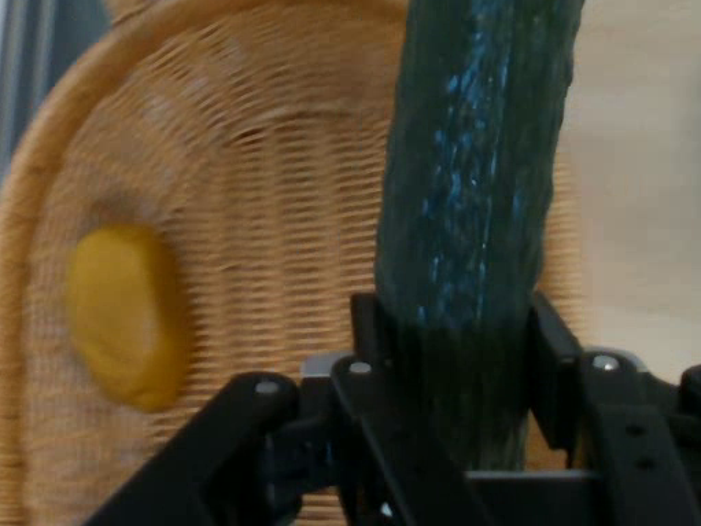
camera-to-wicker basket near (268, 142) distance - 42.1 cm
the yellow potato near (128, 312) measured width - 5.6 cm
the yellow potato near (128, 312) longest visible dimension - 9.0 cm
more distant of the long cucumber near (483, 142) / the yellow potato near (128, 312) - the yellow potato
